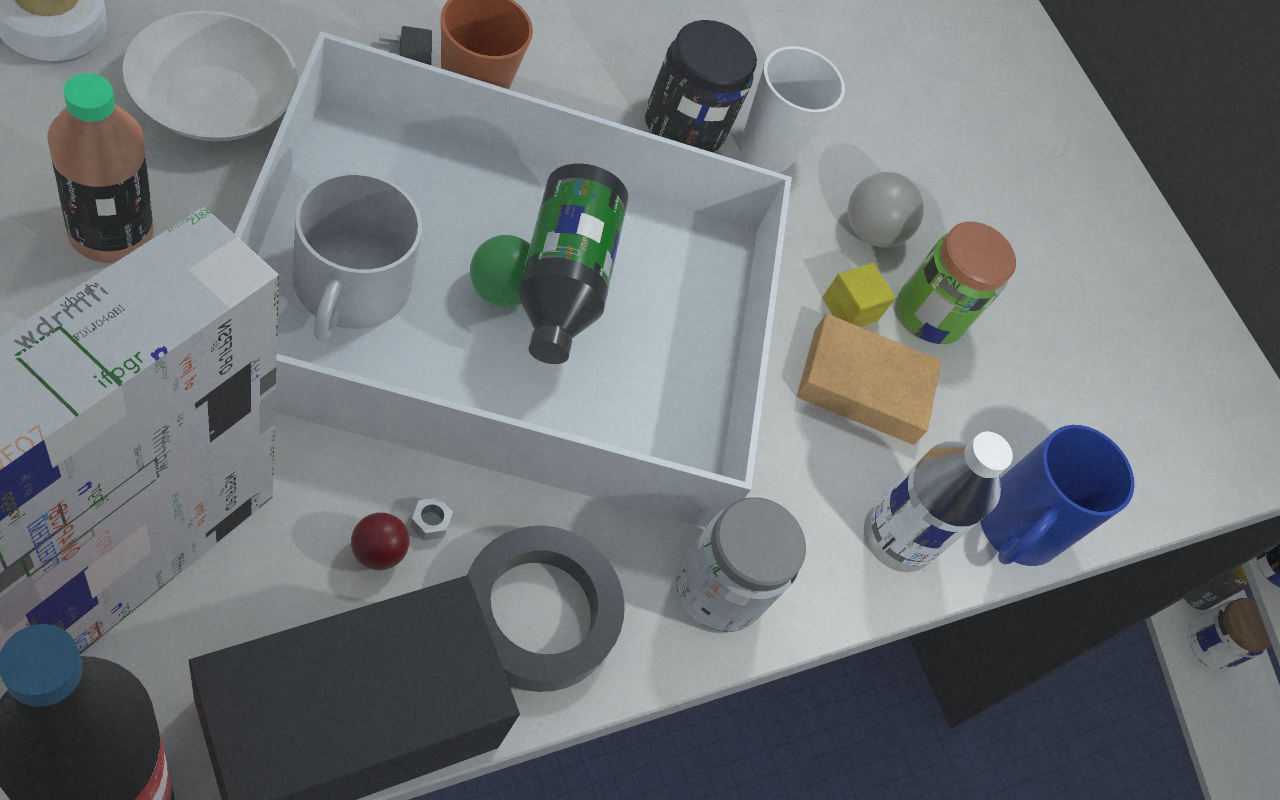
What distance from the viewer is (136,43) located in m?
1.016

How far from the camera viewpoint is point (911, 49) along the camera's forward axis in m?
1.304

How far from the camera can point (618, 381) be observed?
3.337 feet

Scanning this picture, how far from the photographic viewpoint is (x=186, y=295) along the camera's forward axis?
2.114 feet

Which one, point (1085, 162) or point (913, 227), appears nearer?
point (913, 227)

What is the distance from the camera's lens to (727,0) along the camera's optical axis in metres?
1.269

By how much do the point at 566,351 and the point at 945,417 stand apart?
355 mm

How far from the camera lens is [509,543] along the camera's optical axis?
904 millimetres

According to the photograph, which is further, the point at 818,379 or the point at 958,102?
the point at 958,102

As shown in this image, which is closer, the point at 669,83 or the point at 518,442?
the point at 518,442

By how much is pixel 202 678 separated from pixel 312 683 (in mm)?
62

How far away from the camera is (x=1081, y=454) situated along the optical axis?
1.014 metres

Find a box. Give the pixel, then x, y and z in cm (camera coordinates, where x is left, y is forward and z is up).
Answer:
[355,699], at (17.0, 76.3, -17.9)

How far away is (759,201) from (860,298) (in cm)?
12.0

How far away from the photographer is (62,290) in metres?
0.936

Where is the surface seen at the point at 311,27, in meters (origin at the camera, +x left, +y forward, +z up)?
(0.286, 1.116, 0.325)

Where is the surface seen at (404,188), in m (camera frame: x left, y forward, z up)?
(0.194, 1.055, 0.174)

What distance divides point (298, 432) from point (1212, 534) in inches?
30.62
